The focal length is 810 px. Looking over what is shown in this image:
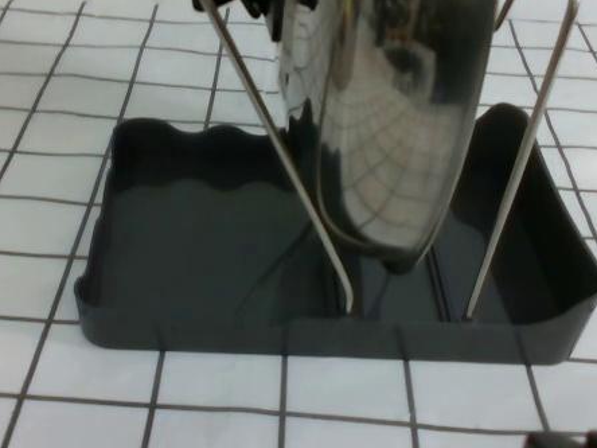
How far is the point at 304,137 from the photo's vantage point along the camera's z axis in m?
0.28

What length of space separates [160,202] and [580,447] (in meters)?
0.31

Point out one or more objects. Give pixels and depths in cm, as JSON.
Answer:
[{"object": "rack", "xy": [188, 256], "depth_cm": 37.1}]

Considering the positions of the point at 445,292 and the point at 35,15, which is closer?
the point at 445,292

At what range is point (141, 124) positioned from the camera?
414 millimetres

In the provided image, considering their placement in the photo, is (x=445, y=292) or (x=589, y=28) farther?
(x=589, y=28)

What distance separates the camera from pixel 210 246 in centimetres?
37.8

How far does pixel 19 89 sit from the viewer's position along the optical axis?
47.4 centimetres

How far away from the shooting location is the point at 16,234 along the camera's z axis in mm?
374

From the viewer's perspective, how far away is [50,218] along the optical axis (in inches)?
15.17

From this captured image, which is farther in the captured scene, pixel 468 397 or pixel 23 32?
pixel 23 32

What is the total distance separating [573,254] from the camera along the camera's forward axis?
356mm

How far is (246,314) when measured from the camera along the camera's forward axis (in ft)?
1.14

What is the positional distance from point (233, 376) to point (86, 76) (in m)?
0.25

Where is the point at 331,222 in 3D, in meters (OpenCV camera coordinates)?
(0.011, 0.000, 0.277)

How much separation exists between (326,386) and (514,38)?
0.33 meters

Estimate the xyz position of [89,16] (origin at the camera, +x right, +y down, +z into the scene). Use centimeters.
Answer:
(-14.0, -13.8, 55.1)

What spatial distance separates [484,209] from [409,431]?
0.15 meters
